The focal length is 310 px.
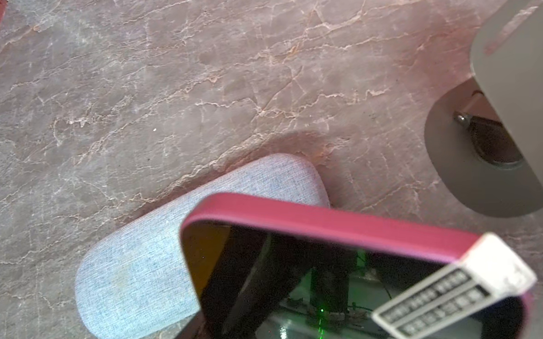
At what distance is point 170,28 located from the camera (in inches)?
11.60

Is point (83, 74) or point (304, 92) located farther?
point (83, 74)

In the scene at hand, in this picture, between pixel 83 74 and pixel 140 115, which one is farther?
pixel 83 74

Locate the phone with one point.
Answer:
(351, 248)

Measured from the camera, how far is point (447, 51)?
187 millimetres

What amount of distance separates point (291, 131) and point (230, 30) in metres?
0.108

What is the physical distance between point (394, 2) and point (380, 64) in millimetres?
50

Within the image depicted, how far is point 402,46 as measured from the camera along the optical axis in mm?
200

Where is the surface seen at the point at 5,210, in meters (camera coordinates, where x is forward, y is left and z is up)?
(0.311, 0.214, -0.030)

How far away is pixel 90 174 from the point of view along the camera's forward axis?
28.4 centimetres

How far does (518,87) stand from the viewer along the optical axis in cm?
9.7

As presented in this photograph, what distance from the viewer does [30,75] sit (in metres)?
0.352

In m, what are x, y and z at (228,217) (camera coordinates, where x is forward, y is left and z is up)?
(0.064, 0.007, -0.008)

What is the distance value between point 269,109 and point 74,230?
17.3 cm

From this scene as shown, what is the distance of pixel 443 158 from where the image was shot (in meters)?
0.173

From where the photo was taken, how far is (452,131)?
6.85 inches

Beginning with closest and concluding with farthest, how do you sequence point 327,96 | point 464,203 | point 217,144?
1. point 464,203
2. point 327,96
3. point 217,144

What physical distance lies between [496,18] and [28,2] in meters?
0.472
